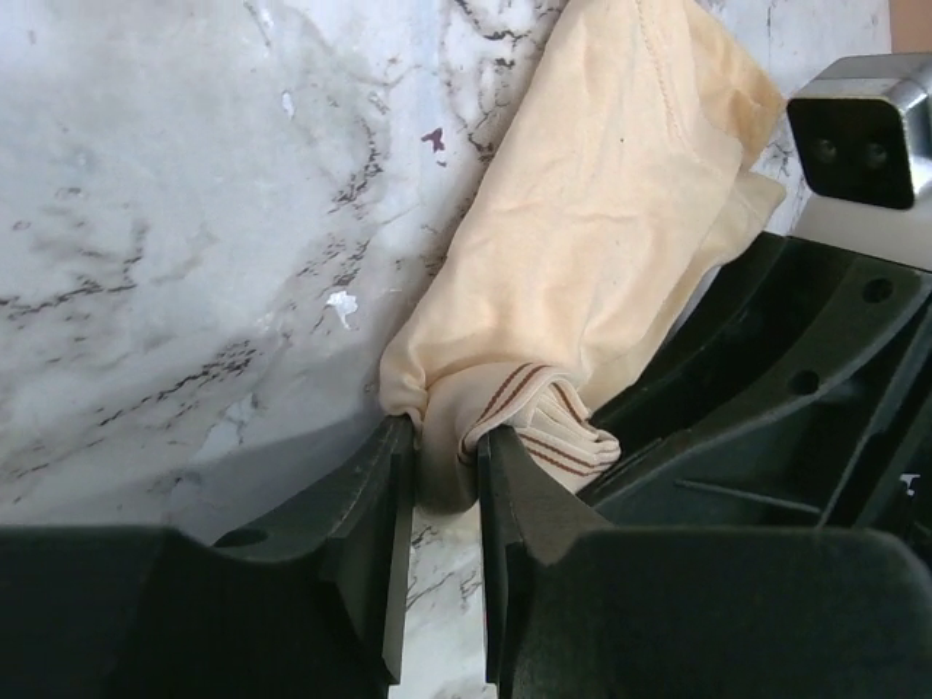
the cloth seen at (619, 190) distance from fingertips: 9 centimetres.
